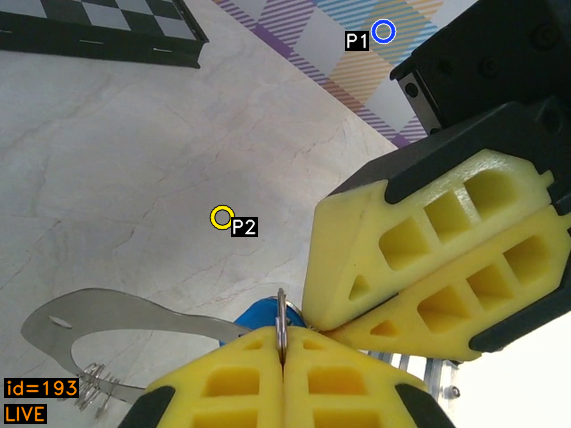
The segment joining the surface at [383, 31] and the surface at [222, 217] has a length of 0.467 metres.
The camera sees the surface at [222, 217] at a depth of 0.348 metres.
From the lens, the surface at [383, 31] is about 0.597 metres away.
